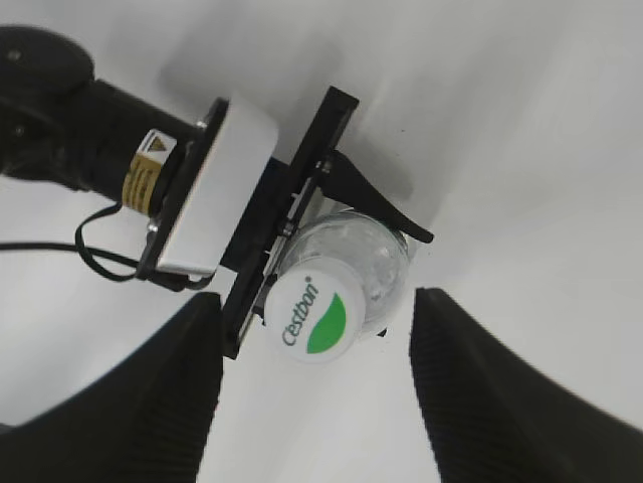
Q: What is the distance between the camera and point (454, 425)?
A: 9.1 cm.
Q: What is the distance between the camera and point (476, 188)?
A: 30.6 cm.
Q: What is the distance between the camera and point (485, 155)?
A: 30.4 cm.
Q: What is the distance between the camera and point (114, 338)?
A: 35.9 cm.
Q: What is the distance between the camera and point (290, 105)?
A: 31.9 cm.
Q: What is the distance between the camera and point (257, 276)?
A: 25.6 cm.
